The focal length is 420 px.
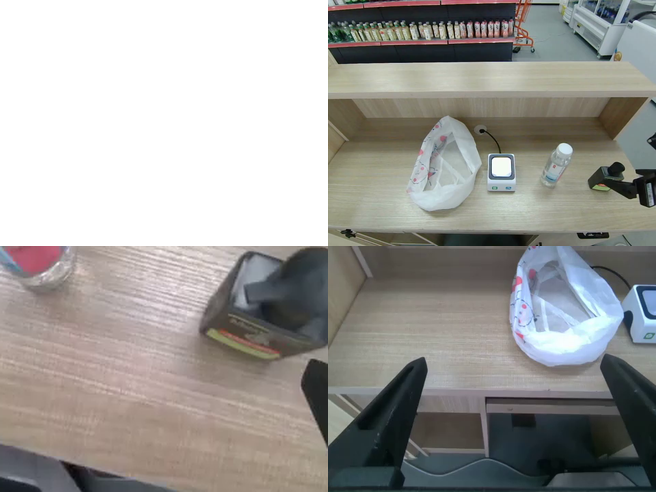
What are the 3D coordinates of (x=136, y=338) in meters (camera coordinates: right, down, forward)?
(-0.023, -0.024, 0.329)

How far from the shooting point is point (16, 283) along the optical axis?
0.328 m

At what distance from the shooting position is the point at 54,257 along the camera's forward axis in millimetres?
275

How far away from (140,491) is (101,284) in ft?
2.724

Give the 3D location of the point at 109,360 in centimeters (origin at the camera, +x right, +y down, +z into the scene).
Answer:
(-4.3, -0.7, 32.7)

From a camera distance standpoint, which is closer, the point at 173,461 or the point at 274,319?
the point at 274,319

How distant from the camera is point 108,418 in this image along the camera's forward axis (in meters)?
0.323

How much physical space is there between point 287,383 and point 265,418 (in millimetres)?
31

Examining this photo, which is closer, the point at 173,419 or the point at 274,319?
the point at 274,319

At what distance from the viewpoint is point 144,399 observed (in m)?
0.326

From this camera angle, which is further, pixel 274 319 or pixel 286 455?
pixel 286 455

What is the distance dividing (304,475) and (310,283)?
18.5cm

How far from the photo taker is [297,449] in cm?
33.1

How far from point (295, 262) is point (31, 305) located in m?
0.207

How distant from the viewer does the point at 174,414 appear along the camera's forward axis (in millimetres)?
326

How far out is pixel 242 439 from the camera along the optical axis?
0.328 meters

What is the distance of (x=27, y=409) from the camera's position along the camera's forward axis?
319 mm

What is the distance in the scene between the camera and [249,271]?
0.768ft

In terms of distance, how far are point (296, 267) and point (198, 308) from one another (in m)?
0.139

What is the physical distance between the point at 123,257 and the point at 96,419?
12.9cm

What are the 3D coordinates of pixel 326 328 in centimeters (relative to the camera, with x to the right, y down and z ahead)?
(8.2, -2.0, 23.0)
